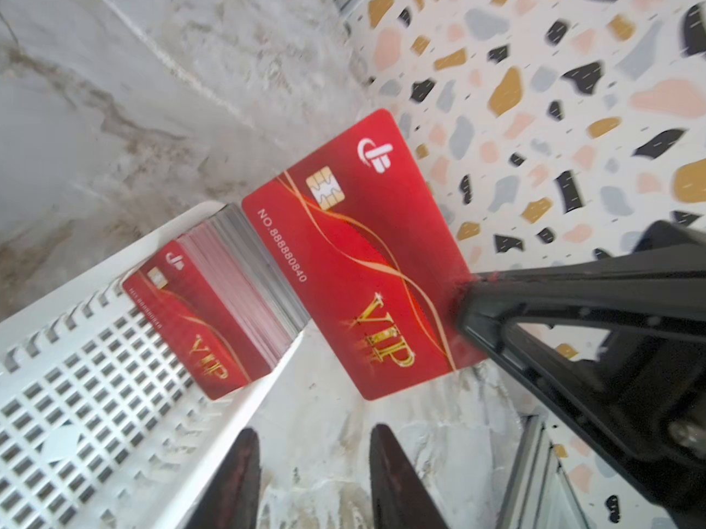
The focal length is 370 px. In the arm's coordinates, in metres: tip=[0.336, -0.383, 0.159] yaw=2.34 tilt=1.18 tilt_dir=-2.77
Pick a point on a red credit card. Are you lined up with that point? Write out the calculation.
Red credit card: pixel (348, 221)
Spot straight below the gripper: (120, 462)
Offset right in the picture ≈ -0.001 m
Offset up in the picture ≈ 0.057 m
Picture right, in the arm's axes = (cos(yaw), sin(yaw)) = (cos(2.34), sin(2.34)) = (-0.696, 0.718)
Picture up, in the arm's axes = (-sin(yaw), cos(yaw)) = (-0.718, -0.696)
Move = offset right × picture right + offset up × picture up = -0.001 × (-0.696, 0.718) + 0.057 × (-0.718, -0.696) = (-0.040, -0.040) m
New position = tip + move = (0.336, -0.383) + (-0.040, -0.040) = (0.296, -0.423) m
Length of the move = √((-0.040)² + (-0.040)²) = 0.057 m
Lined up (within 0.02 m)? 0.057 ≥ 0.02, so no
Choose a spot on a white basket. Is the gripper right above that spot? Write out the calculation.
White basket: pixel (64, 444)
Spot straight below the gripper: (120, 462)
Offset right in the picture ≈ -0.027 m
Offset up in the picture ≈ 0.007 m
Picture right, in the arm's axes = (cos(yaw), sin(yaw)) = (cos(2.34), sin(2.34)) = (-0.696, 0.718)
Picture up, in the arm's axes = (-sin(yaw), cos(yaw)) = (-0.718, -0.696)
Move = offset right × picture right + offset up × picture up = -0.027 × (-0.696, 0.718) + 0.007 × (-0.718, -0.696) = (0.014, -0.024) m
New position = tip + move = (0.336, -0.383) + (0.014, -0.024) = (0.350, -0.407) m
Length of the move = √(0.014² + (-0.024)²) = 0.028 m
Lined up (within 0.02 m)? 0.028 ≥ 0.02, so no
